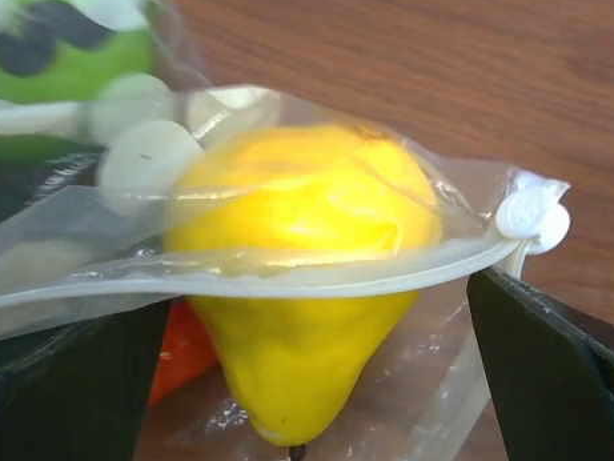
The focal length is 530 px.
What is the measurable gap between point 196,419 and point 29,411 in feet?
0.354

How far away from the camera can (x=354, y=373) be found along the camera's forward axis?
13.9cm

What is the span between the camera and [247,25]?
0.719 feet

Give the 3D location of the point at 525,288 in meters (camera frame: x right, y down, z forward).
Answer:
(0.052, 0.014, 0.123)

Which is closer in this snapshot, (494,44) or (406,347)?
(406,347)

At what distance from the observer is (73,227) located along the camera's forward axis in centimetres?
12.8

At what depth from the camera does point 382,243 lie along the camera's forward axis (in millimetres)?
121

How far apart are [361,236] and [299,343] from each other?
2.9 centimetres

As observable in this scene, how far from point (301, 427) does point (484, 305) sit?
0.059 m

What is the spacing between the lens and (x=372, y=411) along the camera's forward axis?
0.624 feet

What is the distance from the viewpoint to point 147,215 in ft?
0.418

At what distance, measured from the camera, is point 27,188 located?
132 mm

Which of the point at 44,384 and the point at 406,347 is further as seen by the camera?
the point at 406,347

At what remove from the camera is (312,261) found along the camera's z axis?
116mm

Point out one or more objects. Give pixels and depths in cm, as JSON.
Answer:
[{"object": "yellow pear", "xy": [300, 248], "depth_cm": 11.6}]

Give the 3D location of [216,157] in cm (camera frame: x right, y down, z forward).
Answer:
(-2.3, -1.8, 13.3)

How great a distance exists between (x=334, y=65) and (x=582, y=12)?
0.409 ft

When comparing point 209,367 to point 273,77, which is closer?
point 209,367
